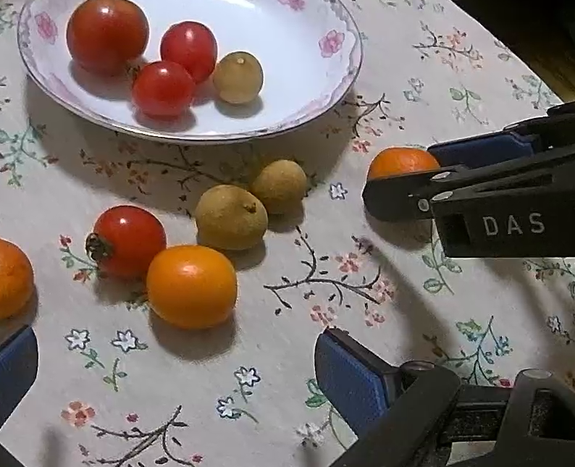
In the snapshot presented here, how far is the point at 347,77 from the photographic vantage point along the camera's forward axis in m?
0.255

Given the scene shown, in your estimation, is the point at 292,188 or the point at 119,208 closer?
the point at 119,208

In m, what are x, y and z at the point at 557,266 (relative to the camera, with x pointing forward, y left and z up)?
(0.263, -0.145, -0.018)

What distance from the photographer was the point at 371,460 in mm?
71

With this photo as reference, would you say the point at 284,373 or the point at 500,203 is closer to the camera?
the point at 500,203

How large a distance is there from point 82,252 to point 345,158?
0.133 m

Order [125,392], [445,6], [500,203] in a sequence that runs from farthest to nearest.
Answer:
[445,6], [125,392], [500,203]

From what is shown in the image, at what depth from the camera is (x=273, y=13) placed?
1.014ft

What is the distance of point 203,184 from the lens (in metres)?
0.245

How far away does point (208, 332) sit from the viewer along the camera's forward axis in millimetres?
204

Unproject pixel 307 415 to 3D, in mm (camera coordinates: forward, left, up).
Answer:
(194, -9, -67)

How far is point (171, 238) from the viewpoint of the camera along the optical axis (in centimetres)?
22.3

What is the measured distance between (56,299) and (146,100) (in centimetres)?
9.8

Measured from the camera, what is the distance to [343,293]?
22.7cm

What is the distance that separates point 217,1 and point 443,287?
0.213 m

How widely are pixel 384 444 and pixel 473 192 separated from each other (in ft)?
0.329

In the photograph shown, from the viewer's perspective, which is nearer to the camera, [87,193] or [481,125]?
[87,193]

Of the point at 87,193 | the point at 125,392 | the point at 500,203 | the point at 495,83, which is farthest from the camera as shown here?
the point at 495,83

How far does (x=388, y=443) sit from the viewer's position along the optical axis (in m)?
0.075

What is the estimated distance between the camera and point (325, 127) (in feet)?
0.899

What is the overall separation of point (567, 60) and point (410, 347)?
3.343 ft

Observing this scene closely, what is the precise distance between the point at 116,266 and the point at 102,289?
17 mm

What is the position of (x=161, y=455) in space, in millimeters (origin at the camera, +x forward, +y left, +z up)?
(173, 41, -77)
